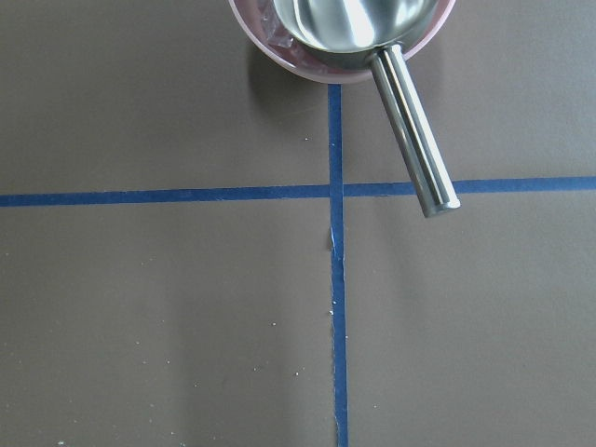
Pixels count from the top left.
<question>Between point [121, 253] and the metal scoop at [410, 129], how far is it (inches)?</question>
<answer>9.8</answer>
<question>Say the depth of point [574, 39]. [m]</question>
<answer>0.324</answer>
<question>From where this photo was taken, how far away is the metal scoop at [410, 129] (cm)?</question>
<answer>22.8</answer>
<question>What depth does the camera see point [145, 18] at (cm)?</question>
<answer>34.7</answer>
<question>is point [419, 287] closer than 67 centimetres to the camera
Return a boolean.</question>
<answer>True</answer>
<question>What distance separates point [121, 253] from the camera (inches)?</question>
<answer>13.8</answer>
